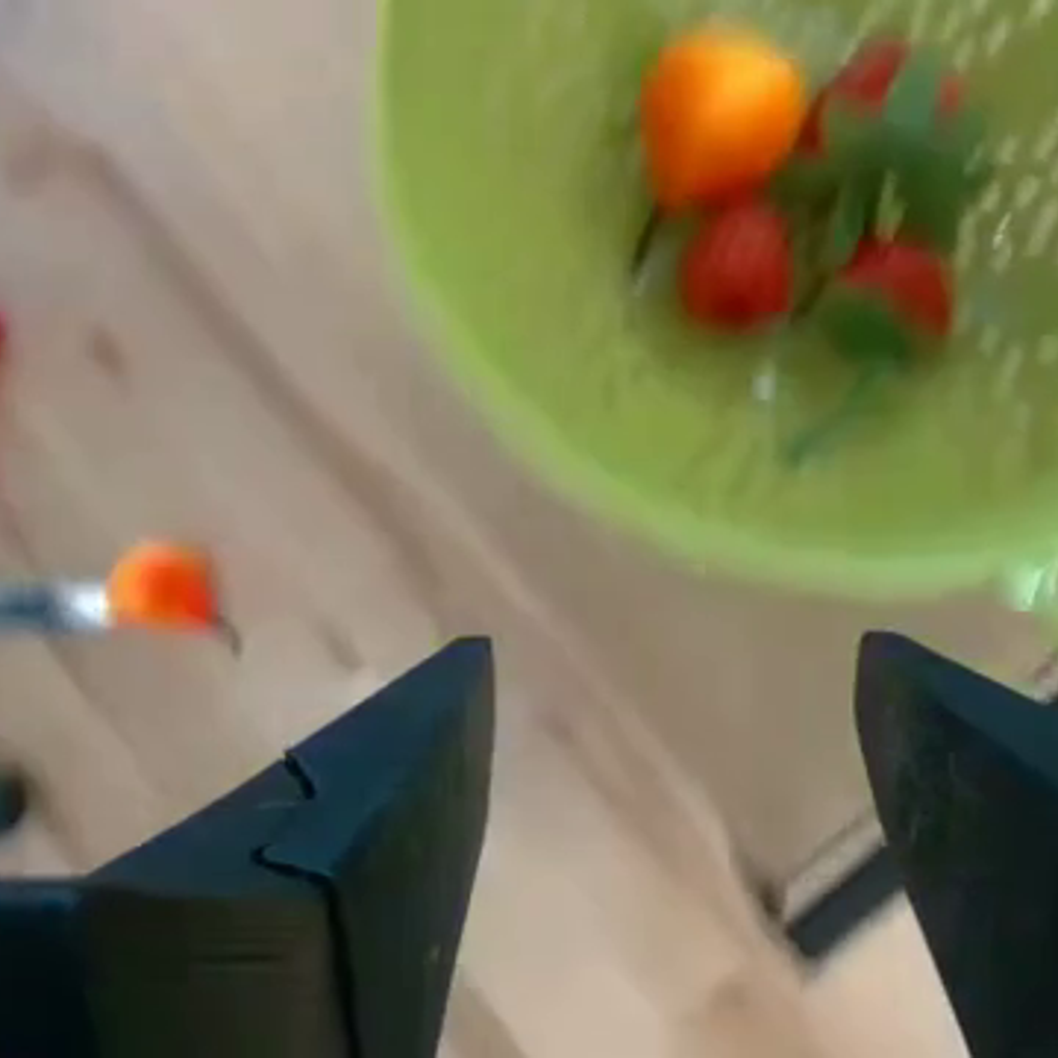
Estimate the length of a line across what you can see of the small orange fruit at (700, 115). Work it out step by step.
Actual size ~ 3.1 cm
Edges: (643, 125), (802, 99)
Apparent size = sqrt((802 - 643)**2 + (125 - 99)**2) = 161 px
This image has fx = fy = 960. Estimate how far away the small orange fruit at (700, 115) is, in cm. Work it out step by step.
Depth = focal length * actual size / apparent size = 960 * 3.1 / 161 = 18.5 cm
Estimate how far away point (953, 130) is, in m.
0.188
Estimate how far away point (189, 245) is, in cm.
36.2
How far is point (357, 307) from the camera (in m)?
0.361
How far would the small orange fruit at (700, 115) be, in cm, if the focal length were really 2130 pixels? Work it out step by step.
Depth = focal length * actual size / apparent size = 2130 * 3.1 / 161 = 41.0 cm
